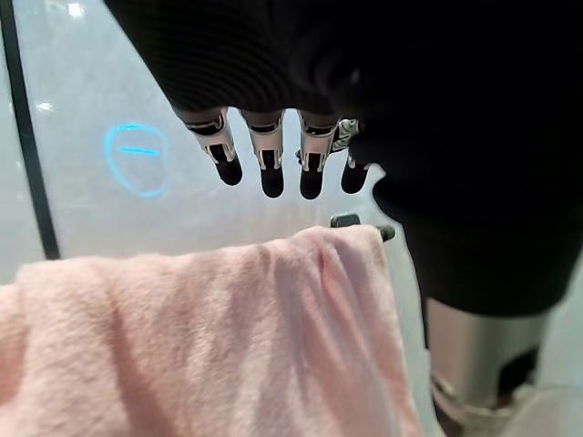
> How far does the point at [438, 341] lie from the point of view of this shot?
Roughly 0.099 metres
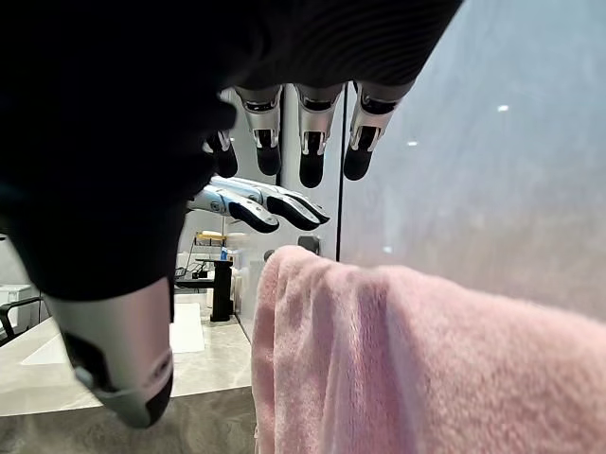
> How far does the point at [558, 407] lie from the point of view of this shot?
Roughly 0.065 metres
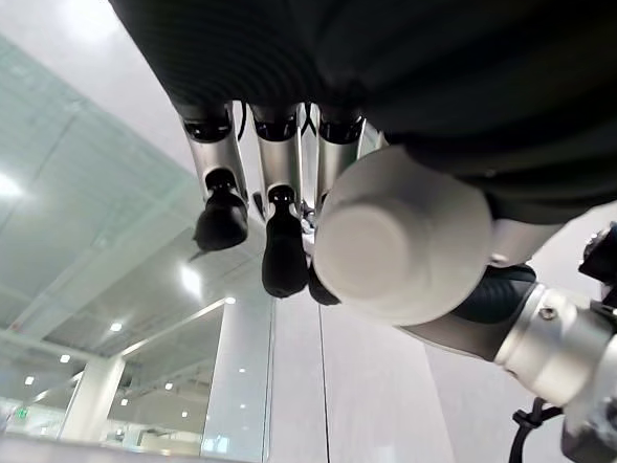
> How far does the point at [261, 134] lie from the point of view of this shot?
Roughly 0.125 metres
